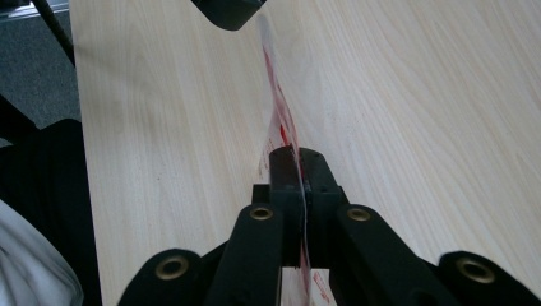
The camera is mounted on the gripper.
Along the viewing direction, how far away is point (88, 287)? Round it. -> Approximately 31cm.
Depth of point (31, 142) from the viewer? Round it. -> Roughly 37cm.
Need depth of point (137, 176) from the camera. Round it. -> 27cm from the camera.
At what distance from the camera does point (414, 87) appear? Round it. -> 31cm, roughly.
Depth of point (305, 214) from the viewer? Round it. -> That's 8cm.
